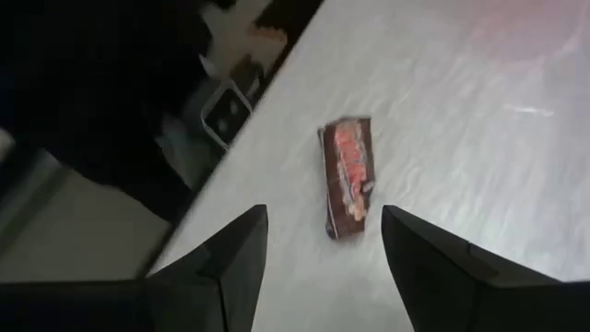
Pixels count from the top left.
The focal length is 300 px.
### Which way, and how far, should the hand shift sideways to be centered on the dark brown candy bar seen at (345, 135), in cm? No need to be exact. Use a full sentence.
Lining my fingers up with the dark brown candy bar seen at (345, 135) takes a sideways move of 2 centimetres to the right.

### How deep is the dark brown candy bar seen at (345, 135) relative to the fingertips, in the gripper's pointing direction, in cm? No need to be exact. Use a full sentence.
Ignoring sideways offset, the dark brown candy bar seen at (345, 135) is ahead of the fingertips along the gripper's axis by 10 centimetres.

